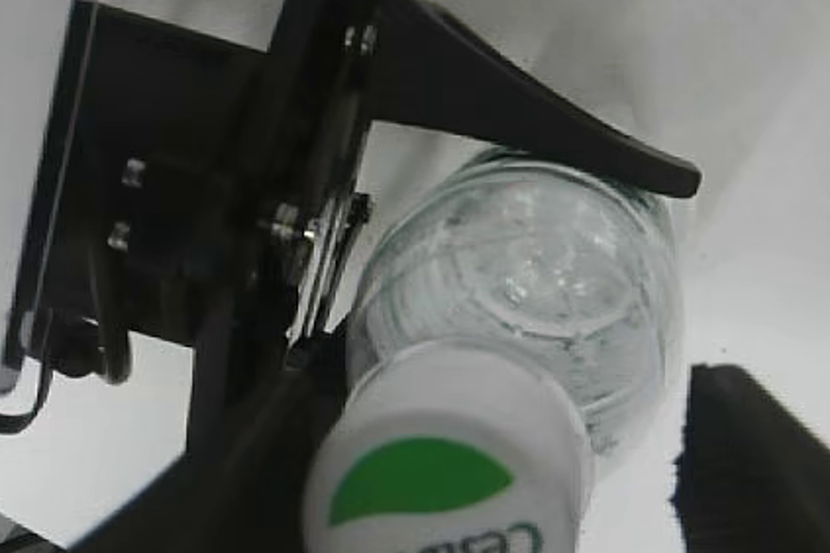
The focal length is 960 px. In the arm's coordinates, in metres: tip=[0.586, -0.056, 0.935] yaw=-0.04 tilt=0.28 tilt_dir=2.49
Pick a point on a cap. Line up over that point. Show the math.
Cap: at (450, 497)
Going straight down, the gripper lands at: (501, 442)
Error right in the image ~ -0.002 m
Error up in the image ~ 0.001 m
Image right, in the arm's axes = (cos(yaw), sin(yaw)) = (cos(-0.04), sin(-0.04)) = (0.999, -0.040)
Image up, in the arm's axes = (-sin(yaw), cos(yaw)) = (0.040, 0.999)
Move = error right * image right + error up * image up = -0.002 * (0.999, -0.040) + 0.001 * (0.040, 0.999) = (-0.002, 0.001) m
Goal = tip + move = (0.586, -0.056) + (-0.002, 0.001) = (0.584, -0.055) m
Length of the move = sqrt((-0.002)**2 + 0.001**2) = 0.002 m
Lined up before moving (within 0.02 m)? 0.002 < 0.02, so yes
